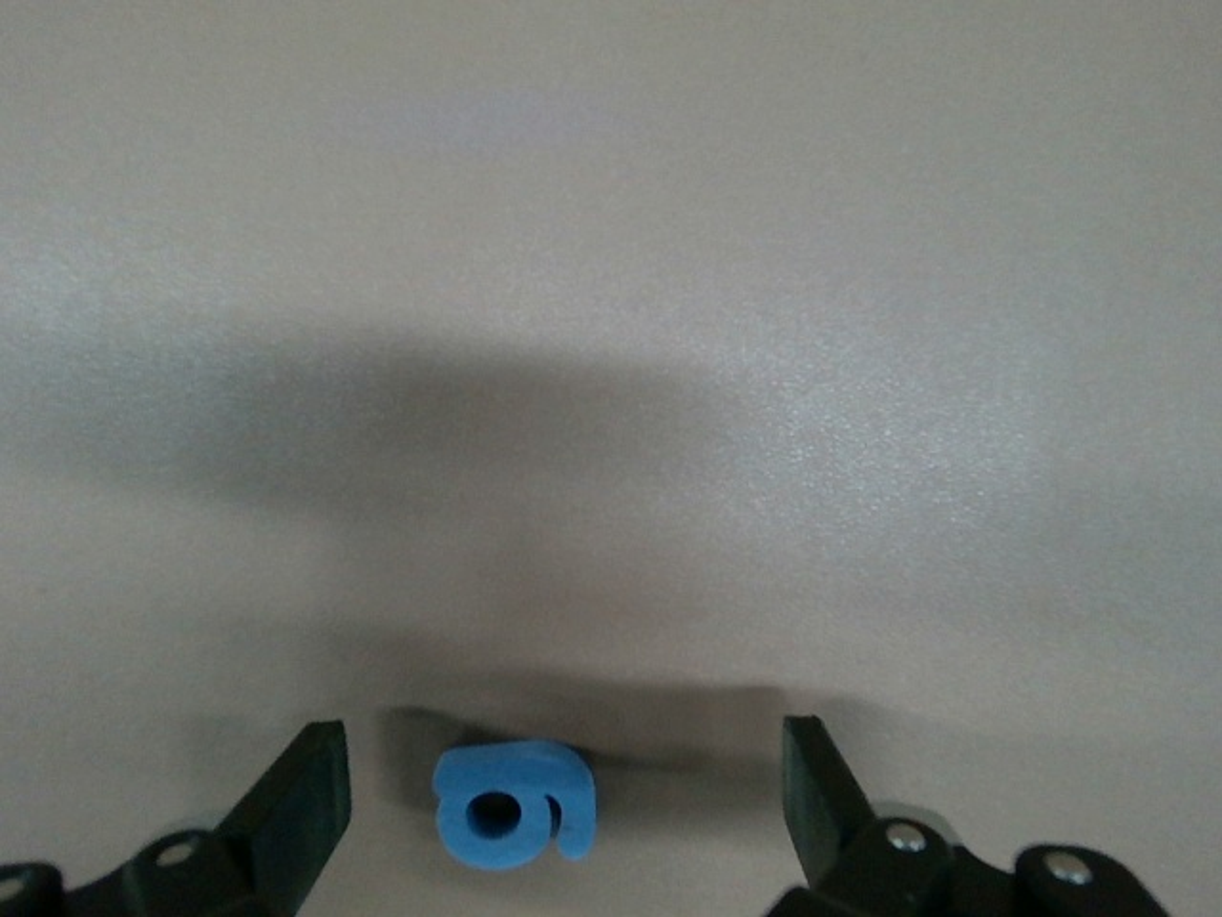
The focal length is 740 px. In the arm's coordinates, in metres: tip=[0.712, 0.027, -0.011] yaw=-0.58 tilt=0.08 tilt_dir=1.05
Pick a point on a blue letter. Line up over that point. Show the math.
Blue letter: pixel (512, 805)
Going straight down, the gripper lands at: (566, 730)
Gap right in the image ≈ -0.011 m
Gap up in the image ≈ -0.013 m
Image right, in the arm's axes = (cos(yaw), sin(yaw)) = (cos(-0.58), sin(-0.58)) = (0.836, -0.548)
Image up, in the arm's axes = (-sin(yaw), cos(yaw)) = (0.548, 0.836)
Move = gap right × image right + gap up × image up = -0.011 × (0.836, -0.548) + (-0.013) × (0.548, 0.836) = (-0.016, -0.005) m
Goal = tip + move = (0.712, 0.027) + (-0.016, -0.005) = (0.696, 0.022) m
Length of the move = √((-0.016)² + (-0.005)²) = 0.017 m
Lined up before the move (within 0.02 m)? 0.017 < 0.02, so yes
